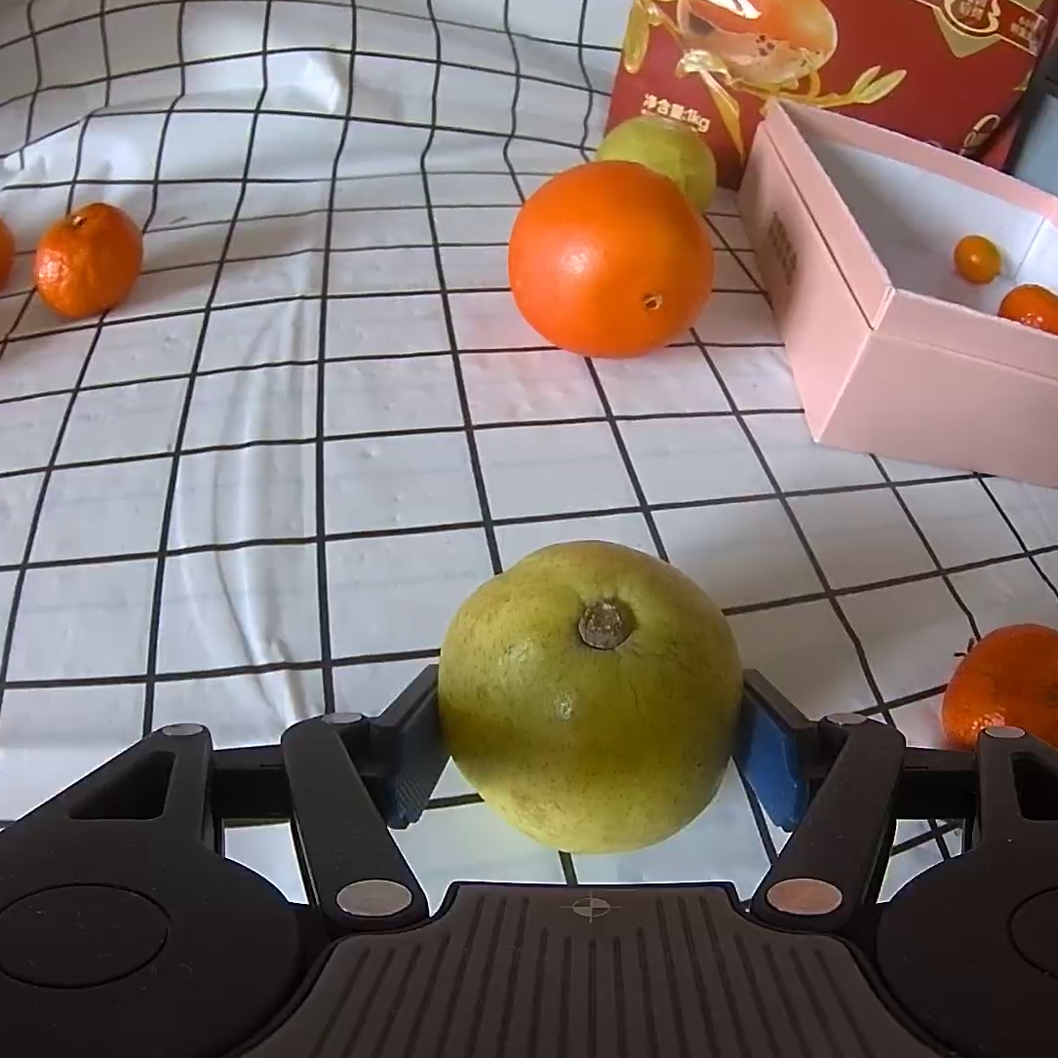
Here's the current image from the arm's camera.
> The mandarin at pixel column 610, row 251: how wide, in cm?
~6.6 centimeters
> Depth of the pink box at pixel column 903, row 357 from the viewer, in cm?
~21.6 centimeters
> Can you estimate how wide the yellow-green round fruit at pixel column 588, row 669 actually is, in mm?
~50 millimeters
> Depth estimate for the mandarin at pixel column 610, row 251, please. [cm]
~21.0 centimeters
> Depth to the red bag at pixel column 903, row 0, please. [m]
~0.285 meters
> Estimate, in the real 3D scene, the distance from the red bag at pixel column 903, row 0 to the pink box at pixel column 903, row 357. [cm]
~23.5 centimeters
